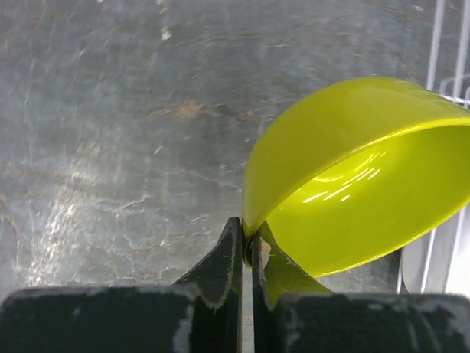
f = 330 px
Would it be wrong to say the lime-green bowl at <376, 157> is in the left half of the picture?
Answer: Yes.
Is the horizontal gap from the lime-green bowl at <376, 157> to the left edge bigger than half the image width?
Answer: Yes.
